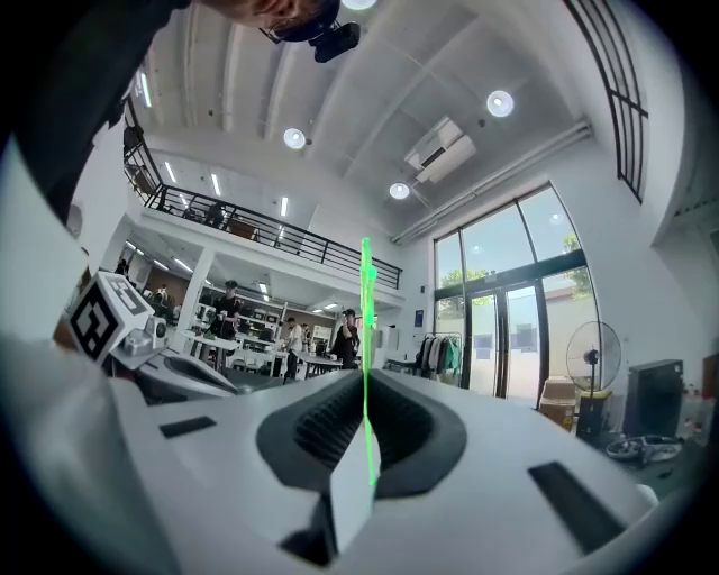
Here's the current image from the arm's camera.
(1) Please report the distance between the lens and pixel <356, 285>. No need to be exact.
Solution: It's 4.8 metres away.
(2) Please report the distance between the lens and pixel <282, 363>. No need to be exact.
Solution: It's 4.4 metres away.
(3) Please report the distance between the lens and pixel <289, 173>. No need to be exact.
Solution: It's 4.9 metres away.
(4) Please report the distance between the lens and pixel <437, 370>. No need to be exact.
Solution: It's 3.3 metres away.
(5) Please report the distance between the lens and pixel <238, 382>. No need to be exact.
Solution: It's 2.4 metres away.
(6) Please report the distance between the lens and pixel <327, 221>. No need to be exact.
Solution: It's 5.5 metres away.
(7) Distance of pixel <317, 170> from the lens? No need to be exact.
Solution: 5.2 metres or so.
(8) Taking depth into account, what's the distance between pixel <327, 221> and pixel <282, 363>? No need to be exact.
Solution: It comes to 4.7 metres.
